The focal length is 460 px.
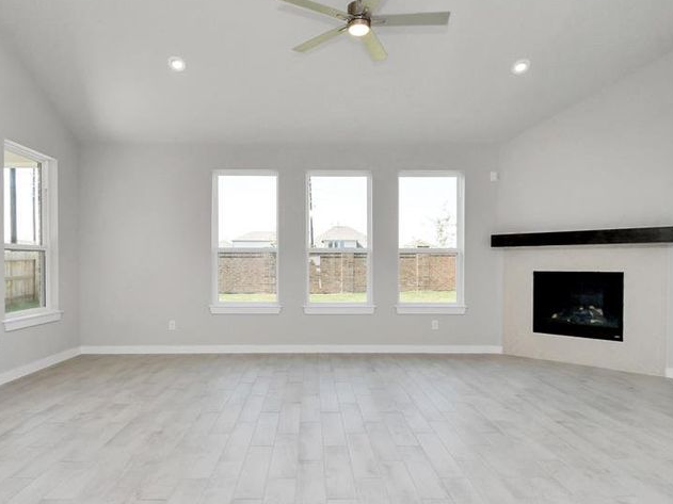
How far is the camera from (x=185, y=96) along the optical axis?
5166 mm

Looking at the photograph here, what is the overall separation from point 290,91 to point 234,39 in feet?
2.84

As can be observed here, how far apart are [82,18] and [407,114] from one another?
3.49m

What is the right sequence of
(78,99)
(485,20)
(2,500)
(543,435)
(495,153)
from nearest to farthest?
(2,500)
(543,435)
(485,20)
(78,99)
(495,153)

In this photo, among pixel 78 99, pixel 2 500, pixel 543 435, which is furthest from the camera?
pixel 78 99

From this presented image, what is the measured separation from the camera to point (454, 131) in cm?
591

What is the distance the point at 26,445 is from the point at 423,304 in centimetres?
453

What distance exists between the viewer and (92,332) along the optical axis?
584 centimetres

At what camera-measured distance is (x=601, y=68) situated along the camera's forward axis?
501cm

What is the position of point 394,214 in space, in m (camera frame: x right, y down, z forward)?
(0.75, -0.48, 6.09)

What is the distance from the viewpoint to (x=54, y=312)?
5269 mm

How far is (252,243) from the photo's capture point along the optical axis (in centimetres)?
607

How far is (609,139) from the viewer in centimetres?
529

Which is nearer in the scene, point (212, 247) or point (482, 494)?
point (482, 494)

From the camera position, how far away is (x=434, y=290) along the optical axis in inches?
241

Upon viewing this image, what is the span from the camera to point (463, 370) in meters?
5.10

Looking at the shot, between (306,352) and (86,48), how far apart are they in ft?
13.6

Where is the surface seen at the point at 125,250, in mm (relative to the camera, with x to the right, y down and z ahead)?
(-2751, -9, 5898)

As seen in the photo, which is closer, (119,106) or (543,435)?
(543,435)

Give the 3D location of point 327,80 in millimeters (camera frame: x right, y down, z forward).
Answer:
(-100, -1854, 5061)

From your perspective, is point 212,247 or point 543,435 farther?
point 212,247

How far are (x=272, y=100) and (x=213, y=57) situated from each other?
84cm

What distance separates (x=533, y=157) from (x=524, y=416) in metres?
3.49
